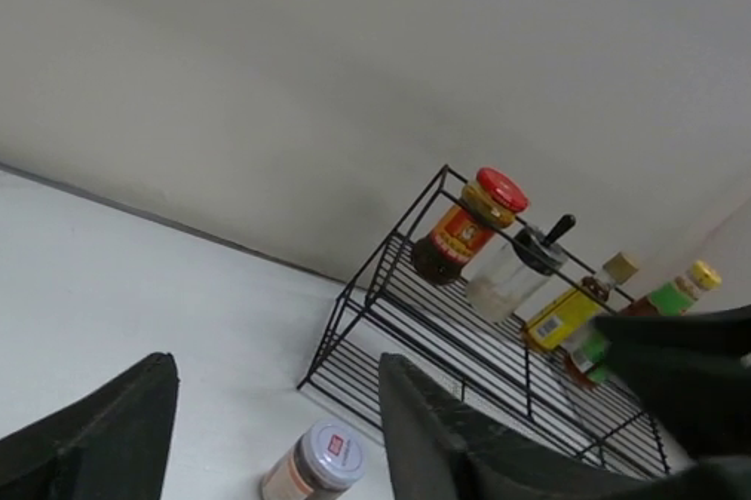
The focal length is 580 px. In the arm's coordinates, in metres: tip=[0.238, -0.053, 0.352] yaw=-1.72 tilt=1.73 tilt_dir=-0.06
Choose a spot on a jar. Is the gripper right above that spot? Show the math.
Jar: at (316, 471)
Where the gripper would land: below the image
Offset right in the image ≈ 0.167 m
Offset up in the image ≈ 0.171 m
Image right, in the arm's axes = (cos(yaw), sin(yaw)) = (cos(-1.72), sin(-1.72)) = (-0.149, -0.989)
Image up, in the arm's axes = (-sin(yaw), cos(yaw)) = (0.989, -0.149)
Move = offset right × image right + offset up × image up = 0.167 × (-0.149, -0.989) + 0.171 × (0.989, -0.149) = (0.144, -0.191) m
New position = tip + move = (0.238, -0.053) + (0.144, -0.191) = (0.382, -0.244) m
Distance to move = √(0.144² + (-0.191)²) = 0.239 m
Lined up (within 0.02 m)? 0.239 ≥ 0.02, so no
